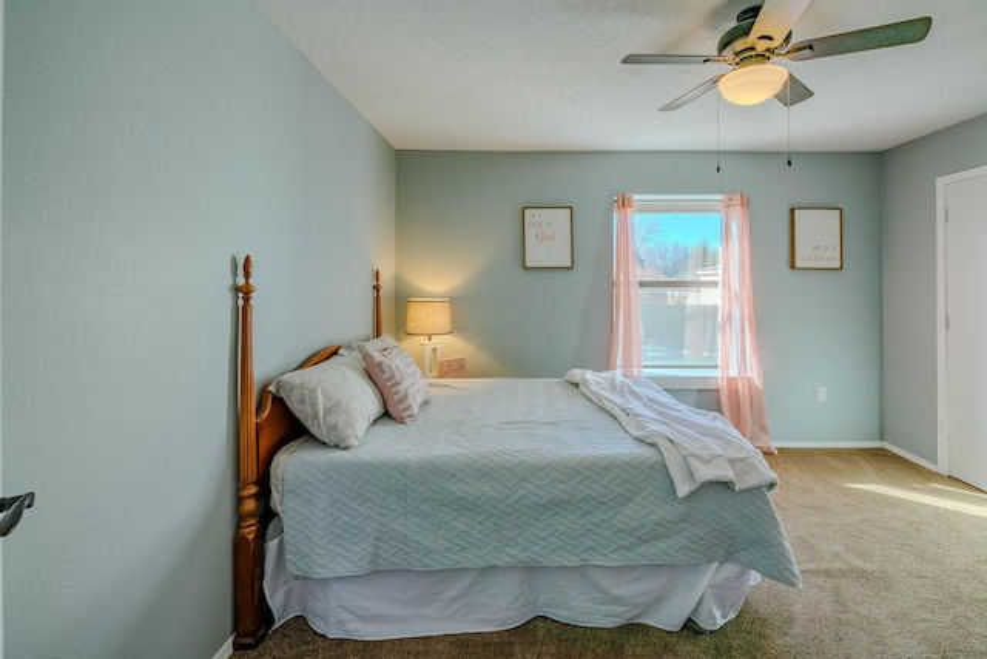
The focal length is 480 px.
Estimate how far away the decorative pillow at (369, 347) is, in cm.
277.8
